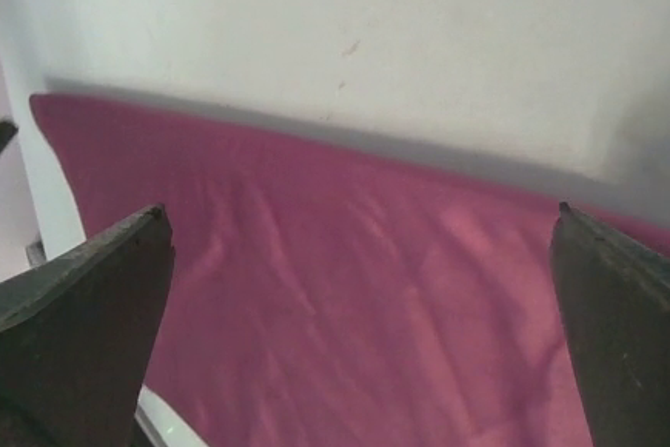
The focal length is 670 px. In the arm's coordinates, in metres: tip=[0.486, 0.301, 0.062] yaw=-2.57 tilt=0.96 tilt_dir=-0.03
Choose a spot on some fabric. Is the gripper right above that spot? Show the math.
Fabric: at (359, 366)
Spot straight below the gripper: (487, 163)
Error right in the picture ~ -0.056 m
Error up in the picture ~ -0.109 m
Picture right, in the arm's axes = (cos(yaw), sin(yaw)) = (cos(-2.57), sin(-2.57)) = (-0.841, -0.541)
Picture up, in the arm's axes = (-sin(yaw), cos(yaw)) = (0.541, -0.841)
Move = error right * picture right + error up * picture up = -0.056 * (-0.841, -0.541) + (-0.109) * (0.541, -0.841) = (-0.012, 0.122) m
New position = tip + move = (0.486, 0.301) + (-0.012, 0.122) = (0.474, 0.423) m
Length of the move = sqrt((-0.012)**2 + 0.122**2) = 0.123 m
Lined up (within 0.02 m)? 0.123 >= 0.02, so no
